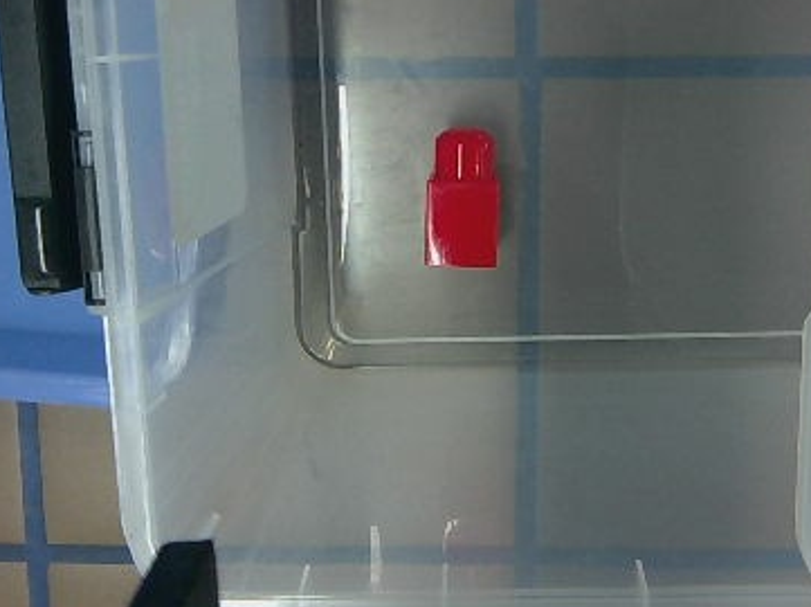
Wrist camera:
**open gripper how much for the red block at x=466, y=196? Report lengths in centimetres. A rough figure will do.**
around 3 cm

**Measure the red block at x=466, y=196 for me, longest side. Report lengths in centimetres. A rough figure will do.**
around 6 cm

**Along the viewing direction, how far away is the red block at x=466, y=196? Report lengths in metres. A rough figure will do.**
around 0.44 m

